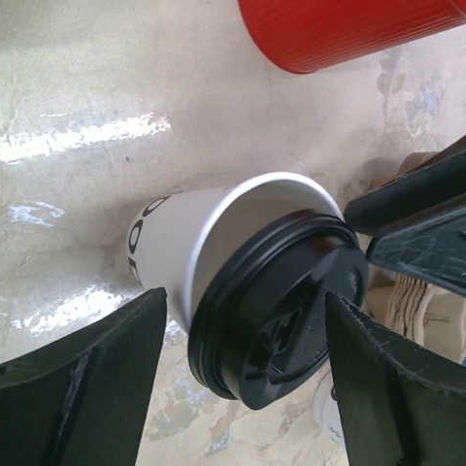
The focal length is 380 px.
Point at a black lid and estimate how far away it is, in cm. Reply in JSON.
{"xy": [257, 330], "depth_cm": 12.9}
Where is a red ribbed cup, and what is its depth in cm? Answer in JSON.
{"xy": [305, 36], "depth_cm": 23.9}
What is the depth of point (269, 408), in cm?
31.7
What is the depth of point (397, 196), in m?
0.176
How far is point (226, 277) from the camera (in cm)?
13.9
